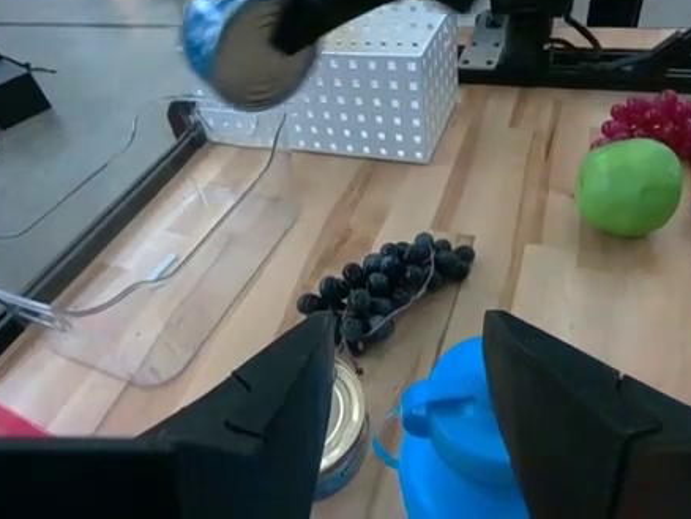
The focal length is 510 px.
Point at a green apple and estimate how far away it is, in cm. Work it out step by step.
Pixel: (631, 171)
Edge pixels: (629, 141), (629, 235)
Span in the image = 235 − 141 = 94 px
Actual span ≈ 7.6 cm
Distance = focal length × actual span / span in the image = 510 × 7.6 / 94 = 41.2 cm
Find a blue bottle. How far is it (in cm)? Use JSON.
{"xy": [451, 462], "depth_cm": 17.7}
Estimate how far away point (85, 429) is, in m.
0.37
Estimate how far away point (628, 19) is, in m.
0.88
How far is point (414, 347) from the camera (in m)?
0.39
